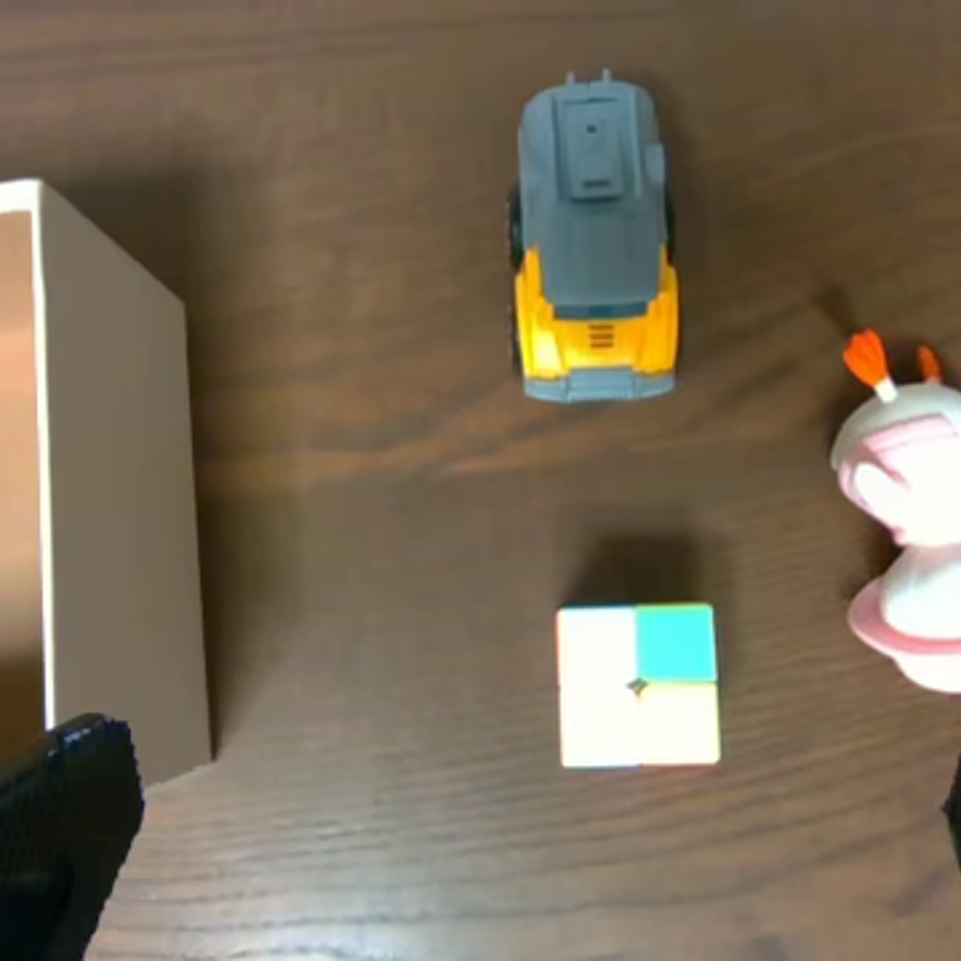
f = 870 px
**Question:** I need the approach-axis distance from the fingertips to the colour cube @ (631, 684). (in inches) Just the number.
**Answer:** 6.0

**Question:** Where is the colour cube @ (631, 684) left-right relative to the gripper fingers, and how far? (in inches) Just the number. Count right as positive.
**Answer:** +1.1

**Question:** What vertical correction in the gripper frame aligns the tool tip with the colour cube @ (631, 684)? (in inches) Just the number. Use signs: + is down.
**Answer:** +4.1

